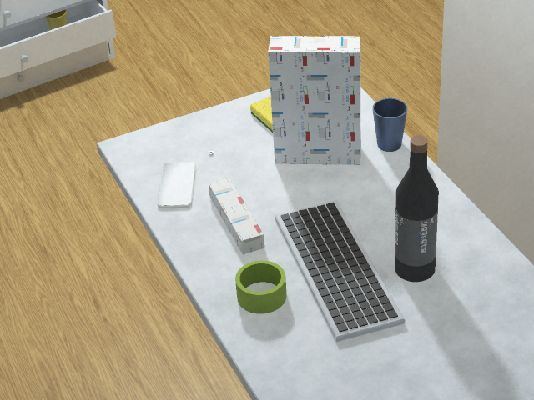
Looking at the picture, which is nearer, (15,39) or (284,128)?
(284,128)

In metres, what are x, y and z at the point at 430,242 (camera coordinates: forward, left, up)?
(2.267, -0.298, -0.076)

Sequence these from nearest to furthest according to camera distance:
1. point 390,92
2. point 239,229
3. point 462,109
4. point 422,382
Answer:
point 422,382 < point 239,229 < point 462,109 < point 390,92

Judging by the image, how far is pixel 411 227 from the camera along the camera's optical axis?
2.235 meters

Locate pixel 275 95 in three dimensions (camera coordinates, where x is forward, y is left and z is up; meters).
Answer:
(2.503, -0.018, 0.210)

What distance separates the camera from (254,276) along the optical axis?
2.328 meters

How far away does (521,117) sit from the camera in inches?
108.84

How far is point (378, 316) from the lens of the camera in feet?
7.323

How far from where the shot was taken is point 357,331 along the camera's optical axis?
2211 millimetres

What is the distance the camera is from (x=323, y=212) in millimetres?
2459

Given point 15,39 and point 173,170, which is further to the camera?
point 15,39

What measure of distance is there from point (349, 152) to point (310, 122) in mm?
108

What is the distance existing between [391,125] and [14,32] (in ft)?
7.697

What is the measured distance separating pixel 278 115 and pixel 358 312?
1.622 ft

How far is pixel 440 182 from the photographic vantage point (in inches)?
99.96

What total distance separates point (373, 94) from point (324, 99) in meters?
1.948

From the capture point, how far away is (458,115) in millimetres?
3038
